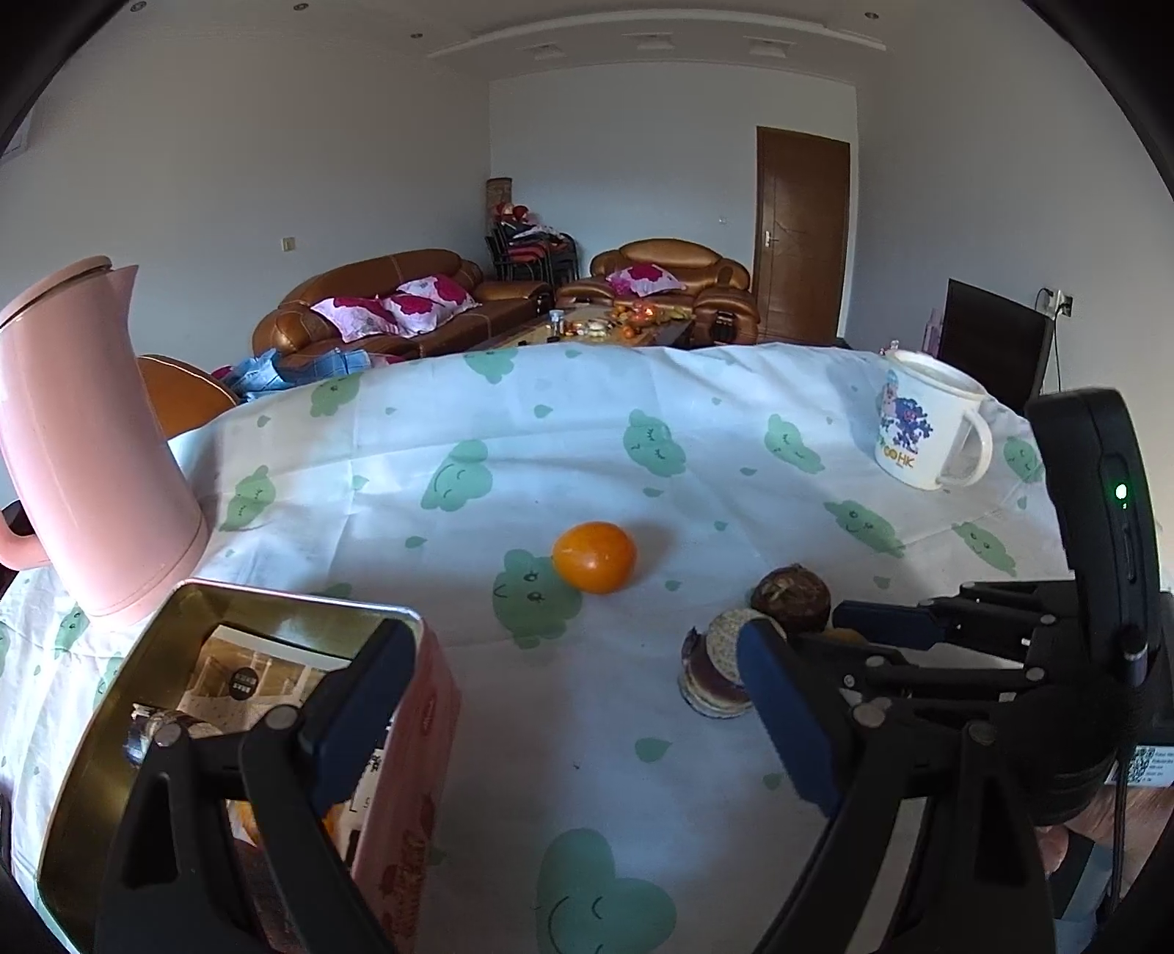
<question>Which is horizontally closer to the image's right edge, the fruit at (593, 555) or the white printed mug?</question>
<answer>The white printed mug</answer>
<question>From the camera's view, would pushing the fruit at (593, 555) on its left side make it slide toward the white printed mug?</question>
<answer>Yes</answer>
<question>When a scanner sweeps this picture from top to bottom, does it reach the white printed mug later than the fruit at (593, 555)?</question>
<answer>No</answer>
